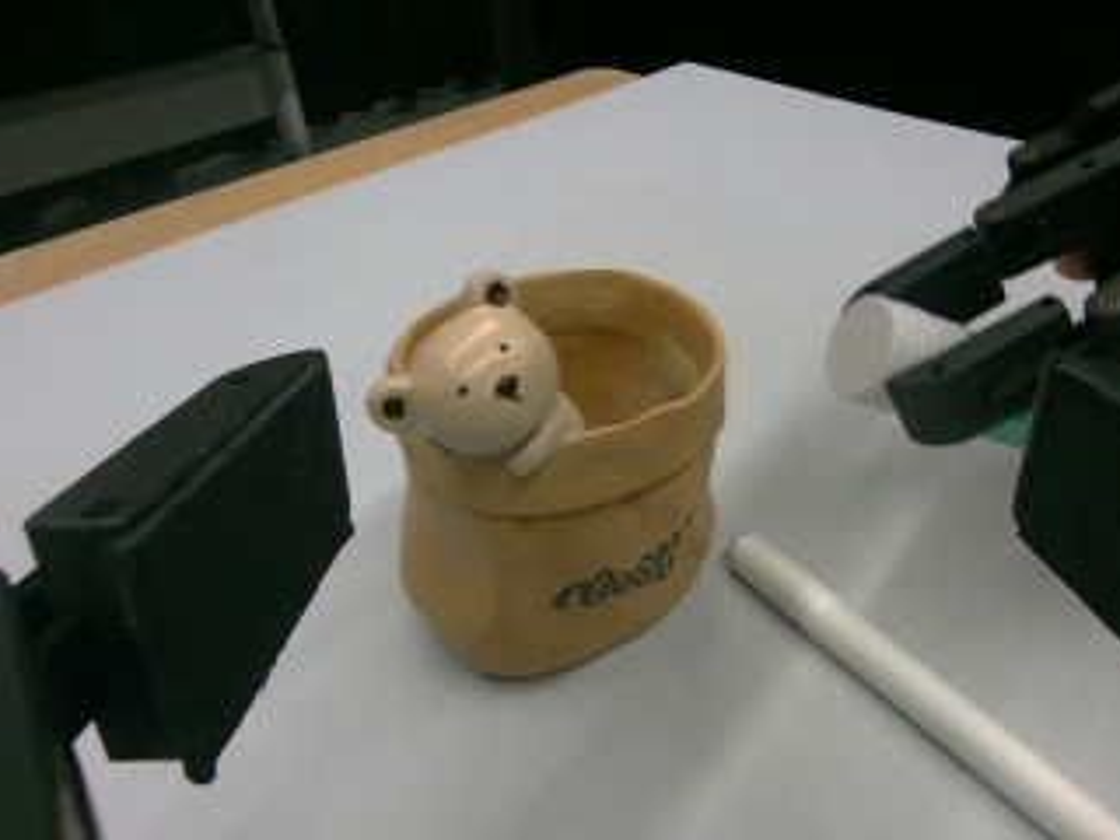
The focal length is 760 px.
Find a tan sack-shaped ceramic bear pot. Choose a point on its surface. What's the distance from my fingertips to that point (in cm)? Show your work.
Where the fingertips would meet: pixel (659, 388), depth ≈ 10.8 cm
Tan sack-shaped ceramic bear pot: pixel (561, 502), depth ≈ 15.8 cm
Ahead = object depth − fingertip depth = 15.8 − 10.8 = 5.0 cm
Right of the fingertips ≈ -1.8 cm
Down from the fingertips ≈ 2.1 cm
Straight-line distance = √(ahead² + right² + down²) = √(5.0² + (-1.8)² + 2.1²) = 5.7 cm
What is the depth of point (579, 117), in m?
0.53
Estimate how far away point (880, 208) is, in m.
0.42
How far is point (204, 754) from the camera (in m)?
0.07
